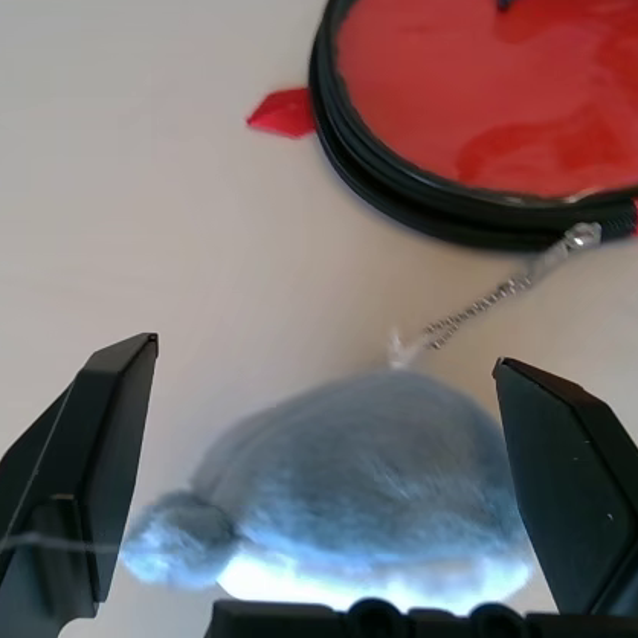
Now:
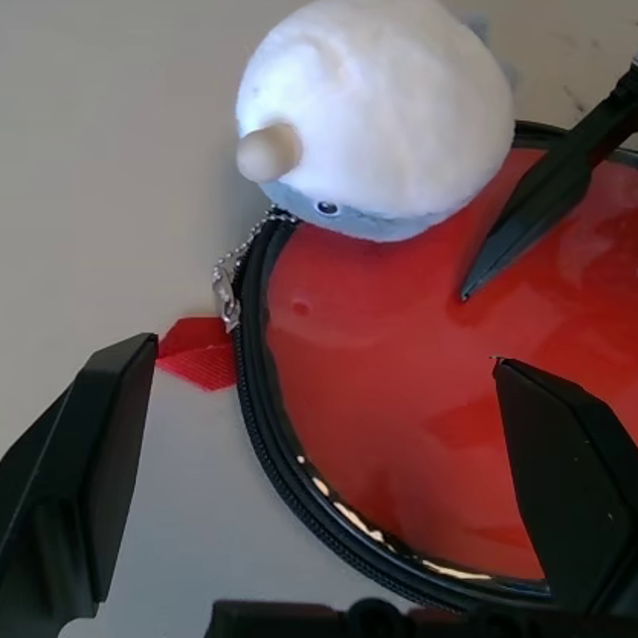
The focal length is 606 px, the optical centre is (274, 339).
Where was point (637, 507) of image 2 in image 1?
on the gripper
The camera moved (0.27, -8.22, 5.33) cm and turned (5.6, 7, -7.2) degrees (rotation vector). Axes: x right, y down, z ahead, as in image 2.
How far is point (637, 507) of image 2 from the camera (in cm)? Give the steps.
Match in image 1: it moves with the camera, so can't triangulate
Depth by eye ≈ 8.0 cm
